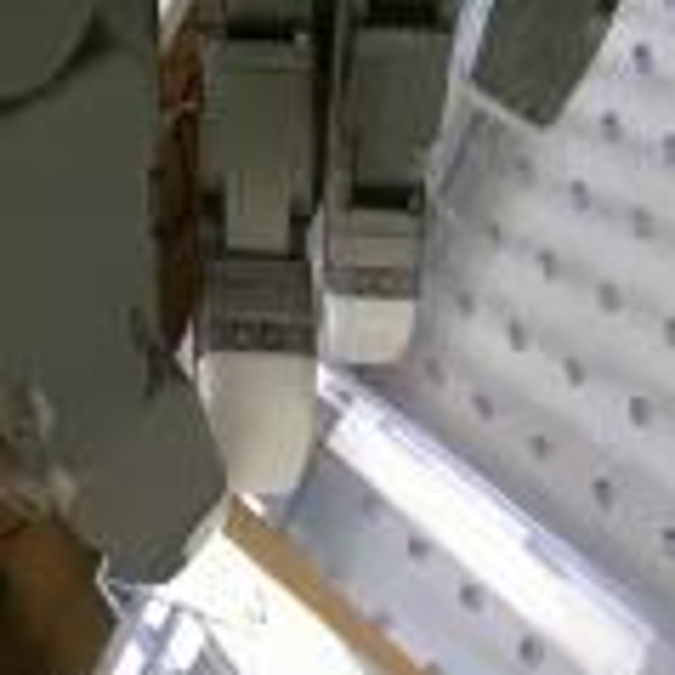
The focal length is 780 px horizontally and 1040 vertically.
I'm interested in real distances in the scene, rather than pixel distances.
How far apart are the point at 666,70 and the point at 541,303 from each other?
8.2 cm

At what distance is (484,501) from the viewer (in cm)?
29.2

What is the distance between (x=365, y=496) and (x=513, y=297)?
0.271ft

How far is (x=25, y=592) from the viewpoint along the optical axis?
139.8 centimetres

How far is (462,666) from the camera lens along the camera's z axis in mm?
286

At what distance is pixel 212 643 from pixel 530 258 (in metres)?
0.18

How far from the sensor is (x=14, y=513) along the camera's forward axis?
1.47m

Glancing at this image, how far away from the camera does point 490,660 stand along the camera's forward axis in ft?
0.93

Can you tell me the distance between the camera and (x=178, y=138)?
1569 mm

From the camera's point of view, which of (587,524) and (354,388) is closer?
(587,524)

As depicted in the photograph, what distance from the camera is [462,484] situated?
11.69 inches

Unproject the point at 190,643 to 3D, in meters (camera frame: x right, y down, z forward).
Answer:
(-0.065, 0.100, 0.341)

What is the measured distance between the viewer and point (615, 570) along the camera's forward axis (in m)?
0.27

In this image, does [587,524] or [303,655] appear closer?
[587,524]

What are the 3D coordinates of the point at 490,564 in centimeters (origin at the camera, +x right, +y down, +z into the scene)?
(5.3, 6.0, 29.0)

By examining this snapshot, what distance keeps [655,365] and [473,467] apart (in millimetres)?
68
